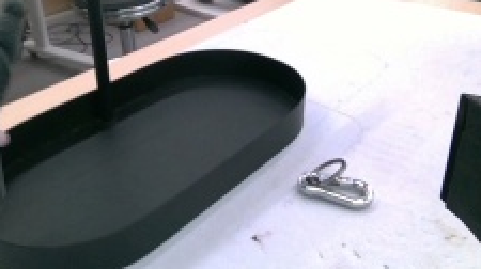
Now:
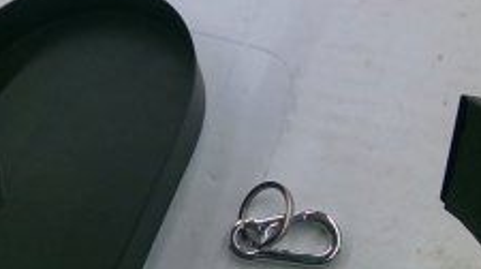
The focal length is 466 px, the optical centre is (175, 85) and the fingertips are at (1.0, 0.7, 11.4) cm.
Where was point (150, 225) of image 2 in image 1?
[248, 163]
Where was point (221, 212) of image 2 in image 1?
[296, 174]
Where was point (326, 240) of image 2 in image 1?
[362, 197]
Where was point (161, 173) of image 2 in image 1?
[260, 139]
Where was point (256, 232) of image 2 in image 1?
[317, 182]
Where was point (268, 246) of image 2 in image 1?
[323, 190]
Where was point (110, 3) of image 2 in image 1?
[246, 70]
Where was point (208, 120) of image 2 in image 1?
[301, 135]
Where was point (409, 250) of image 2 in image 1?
[417, 216]
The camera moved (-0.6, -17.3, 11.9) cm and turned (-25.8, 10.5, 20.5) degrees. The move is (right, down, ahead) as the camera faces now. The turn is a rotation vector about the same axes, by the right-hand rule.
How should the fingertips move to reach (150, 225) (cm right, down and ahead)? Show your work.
Same point in image 1: (248, 163)
Lens distortion: small
Without the rotation = (248, 163) rotated by (25.8, -10.5, -20.5) degrees = (148, -63)
Parallax in y = -63 - 225 = -288 px
Pixels from centre = -63 - 85 = -148 px
Depth = (focal length · move down - pixels from centre · move ahead) / parallax = (466 · (-17.3) - (-148) · 11.9) / (-288) = (-8061.8 - (-1761.2)) / (-288) = -6300.6 / (-288) = 21.9 cm
Right of the camera = (x - centre x) · depth / focal length = (150 - 175) · 21.9 / 466 = -1.2 cm
Down from the camera = (y - centre y) · depth / focal length = (225 - 85) · 21.9 / 466 = 6.6 cm
From the fingertips = (right, down, depth) - fingertips = (-1.2, 6.6, 21.9) - (1.0, 0.7, 11.4) = (-2.2, 5.9, 10.5) cm
Between the fingers? no
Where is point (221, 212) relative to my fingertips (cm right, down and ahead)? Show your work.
Same point in image 1: (296, 174)
Lens distortion: small
Without the rotation = (296, 174) rotated by (25.8, -10.5, -20.5) degrees = (196, -69)
Parallax in y = -69 - 212 = -281 px
Pixels from centre = -69 - 85 = -154 px
Depth = (focal length · move down - pixels from centre · move ahead) / parallax = (466 · (-17.3) - (-154) · 11.9) / (-281) = (-8061.8 - (-1832.6)) / (-281) = -6229.2 / (-281) = 22.2 cm
Right of the camera = (x - centre x) · depth / focal length = (221 - 175) · 22.2 / 466 = 2.2 cm
Down from the camera = (y - centre y) · depth / focal length = (212 - 85) · 22.2 / 466 = 6.1 cm
From the fingertips = (right, down, depth) - fingertips = (2.2, 6.1, 22.2) - (1.0, 0.7, 11.4) = (1.2, 5.4, 10.8) cm
Between the fingers? no
